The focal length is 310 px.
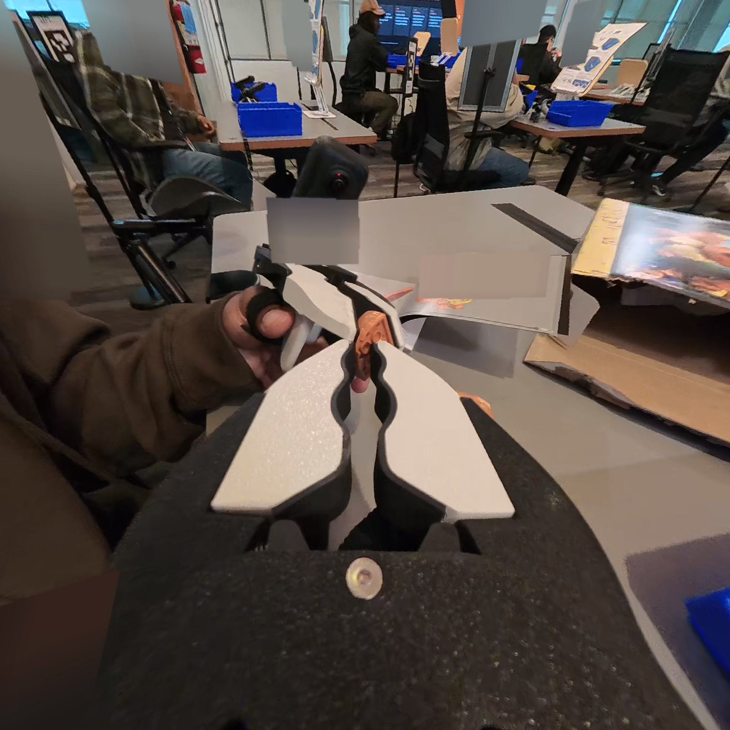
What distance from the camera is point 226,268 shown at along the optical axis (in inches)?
17.90

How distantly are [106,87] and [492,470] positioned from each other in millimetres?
2184

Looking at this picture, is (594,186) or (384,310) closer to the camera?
(384,310)

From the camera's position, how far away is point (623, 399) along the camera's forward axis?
279mm

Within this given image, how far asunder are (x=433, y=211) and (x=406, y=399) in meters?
0.628

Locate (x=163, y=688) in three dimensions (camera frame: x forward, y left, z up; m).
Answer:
(0.039, 0.026, -0.041)

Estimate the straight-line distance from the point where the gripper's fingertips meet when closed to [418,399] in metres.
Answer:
0.056

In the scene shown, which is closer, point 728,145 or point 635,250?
point 635,250

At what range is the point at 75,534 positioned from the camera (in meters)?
0.219

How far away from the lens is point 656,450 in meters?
0.265

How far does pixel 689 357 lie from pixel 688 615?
10.79 inches

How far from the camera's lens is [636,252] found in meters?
0.347

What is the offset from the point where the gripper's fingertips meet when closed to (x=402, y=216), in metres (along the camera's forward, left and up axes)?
(0.454, -0.073, 0.280)

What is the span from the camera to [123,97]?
1.439 m

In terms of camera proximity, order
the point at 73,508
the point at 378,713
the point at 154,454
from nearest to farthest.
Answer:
the point at 378,713, the point at 73,508, the point at 154,454

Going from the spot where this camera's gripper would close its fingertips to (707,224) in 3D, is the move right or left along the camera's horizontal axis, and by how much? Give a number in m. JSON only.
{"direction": "right", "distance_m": 0.460}

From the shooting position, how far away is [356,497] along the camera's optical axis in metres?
0.233

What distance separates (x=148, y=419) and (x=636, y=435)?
441 mm

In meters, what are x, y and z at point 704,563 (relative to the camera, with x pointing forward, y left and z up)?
(0.207, -0.229, -0.134)

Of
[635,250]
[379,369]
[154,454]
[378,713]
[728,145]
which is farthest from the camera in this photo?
[728,145]

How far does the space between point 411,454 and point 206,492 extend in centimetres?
4.7

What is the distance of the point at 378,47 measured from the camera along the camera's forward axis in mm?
3179

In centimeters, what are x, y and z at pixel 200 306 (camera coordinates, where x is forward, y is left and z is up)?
(26.0, 14.0, 5.0)

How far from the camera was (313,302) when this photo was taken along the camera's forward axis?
152mm

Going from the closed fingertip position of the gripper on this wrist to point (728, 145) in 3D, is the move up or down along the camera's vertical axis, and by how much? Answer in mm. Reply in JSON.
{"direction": "up", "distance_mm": 2809}

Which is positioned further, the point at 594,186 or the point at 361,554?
the point at 594,186

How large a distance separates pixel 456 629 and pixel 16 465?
0.953 feet
